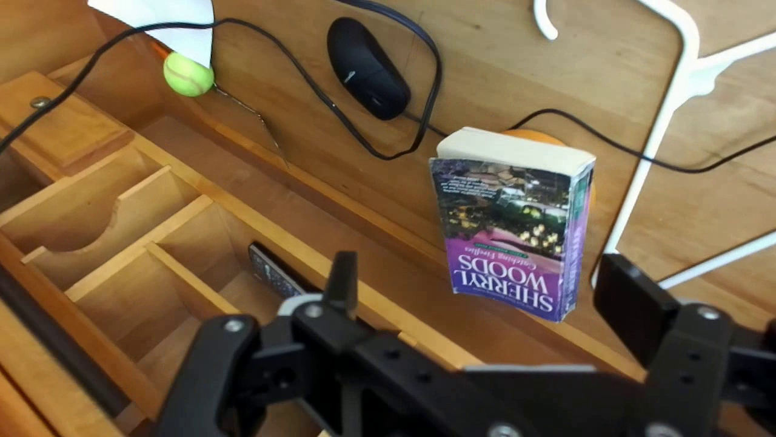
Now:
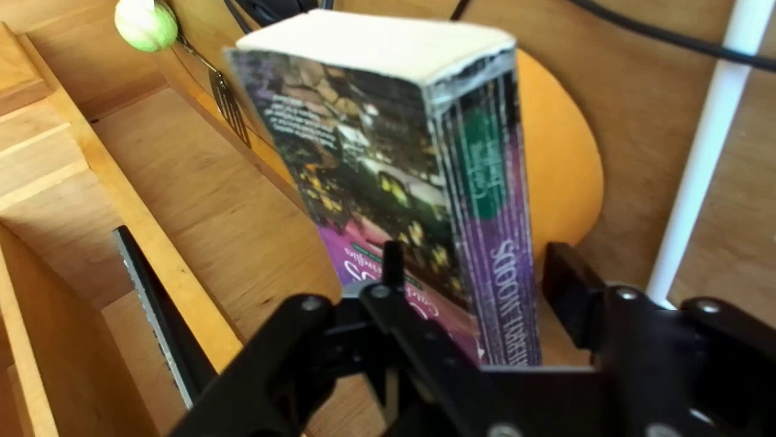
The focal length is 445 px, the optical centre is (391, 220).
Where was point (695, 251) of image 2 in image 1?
[628, 226]
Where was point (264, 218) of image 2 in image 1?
[306, 225]
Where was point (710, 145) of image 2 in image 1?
[637, 186]
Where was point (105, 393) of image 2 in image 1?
hidden
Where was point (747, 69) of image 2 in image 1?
[650, 163]
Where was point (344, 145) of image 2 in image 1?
[502, 196]
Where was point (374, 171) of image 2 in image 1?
[521, 205]
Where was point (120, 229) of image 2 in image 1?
[254, 243]
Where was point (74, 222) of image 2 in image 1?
[199, 242]
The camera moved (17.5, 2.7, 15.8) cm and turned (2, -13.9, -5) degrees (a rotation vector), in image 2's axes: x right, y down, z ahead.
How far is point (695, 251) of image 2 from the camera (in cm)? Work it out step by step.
Match in image 1: (628, 226)
Lens distortion: small
Corrected for the turn = (628, 226) rotated by (-2, 13.9, 5) degrees = (789, 274)
Shift in x = 789 − 695 = 94 px
Pixels from centre = 789 − 391 = 398 px
Depth = (focal length × move right − pixels from centre × move ahead) / shift = (445 × 17.5 − 398 × 15.8) / 94 = (7787.5 − 6288.4) / 94 = 1499.1 / 94 = 15.9 cm
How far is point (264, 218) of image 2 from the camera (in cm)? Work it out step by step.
Match in image 1: (306, 225)
Lens distortion: small
Corrected for the turn = (306, 225) rotated by (-2, 13.9, 5) degrees = (414, 238)
Shift in x = 414 − 264 = 150 px
Pixels from centre = 414 − 391 = 23 px
Depth = (focal length × move right − pixels from centre × move ahead) / shift = (445 × 17.5 − 23 × 15.8) / 150 = (7787.5 − 363.4) / 150 = 7424.1 / 150 = 49.5 cm
